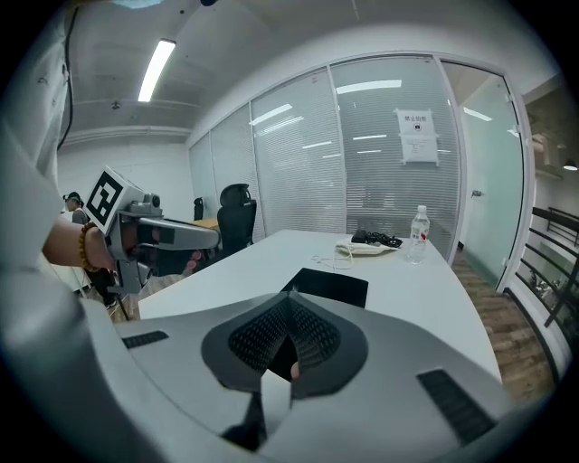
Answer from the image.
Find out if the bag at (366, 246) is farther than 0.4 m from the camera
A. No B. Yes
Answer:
B.
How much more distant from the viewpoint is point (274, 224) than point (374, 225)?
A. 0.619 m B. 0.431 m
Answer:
A.
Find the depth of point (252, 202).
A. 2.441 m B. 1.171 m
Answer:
B.
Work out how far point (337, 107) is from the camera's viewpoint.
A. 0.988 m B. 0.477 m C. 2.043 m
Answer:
A.
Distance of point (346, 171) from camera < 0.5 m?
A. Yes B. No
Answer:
B.
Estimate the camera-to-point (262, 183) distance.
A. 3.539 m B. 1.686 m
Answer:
B.
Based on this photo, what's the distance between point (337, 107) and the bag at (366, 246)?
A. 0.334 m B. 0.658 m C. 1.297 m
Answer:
C.
